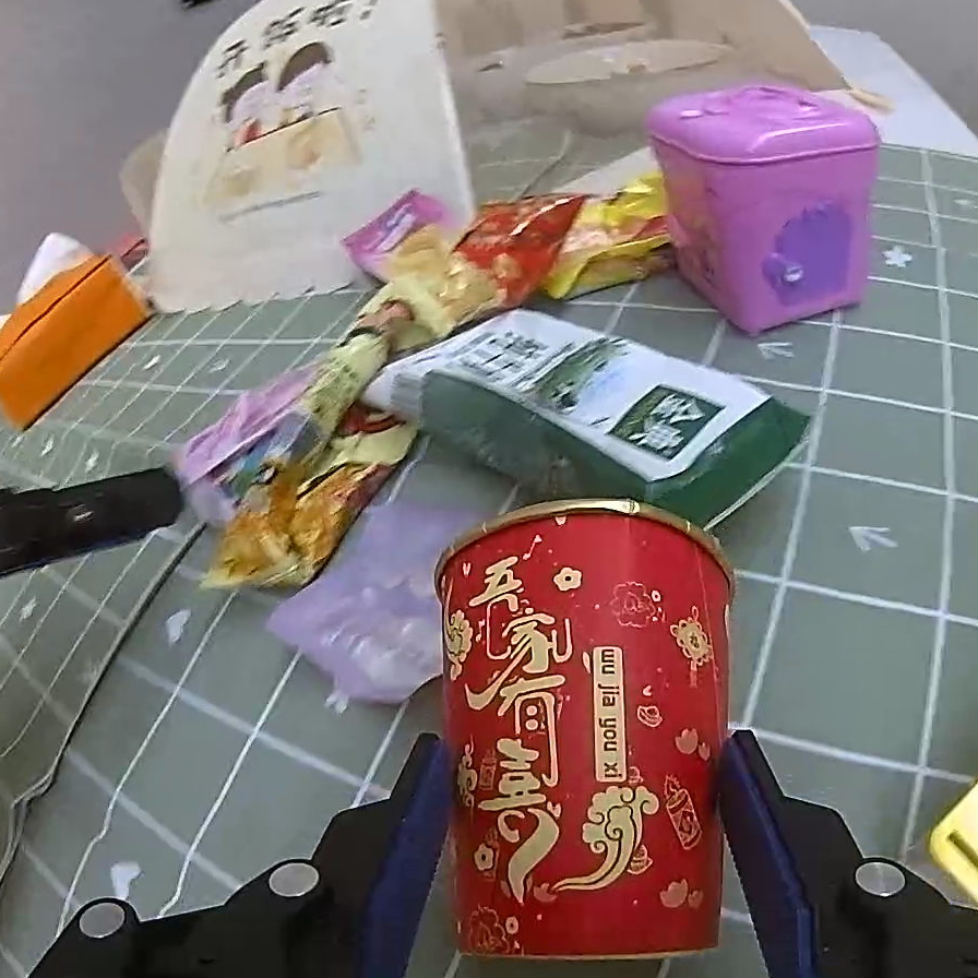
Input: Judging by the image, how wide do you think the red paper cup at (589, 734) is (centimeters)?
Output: 5.3
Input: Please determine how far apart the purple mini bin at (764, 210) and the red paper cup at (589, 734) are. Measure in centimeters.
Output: 20.8
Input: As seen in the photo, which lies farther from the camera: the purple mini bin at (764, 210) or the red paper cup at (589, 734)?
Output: purple mini bin
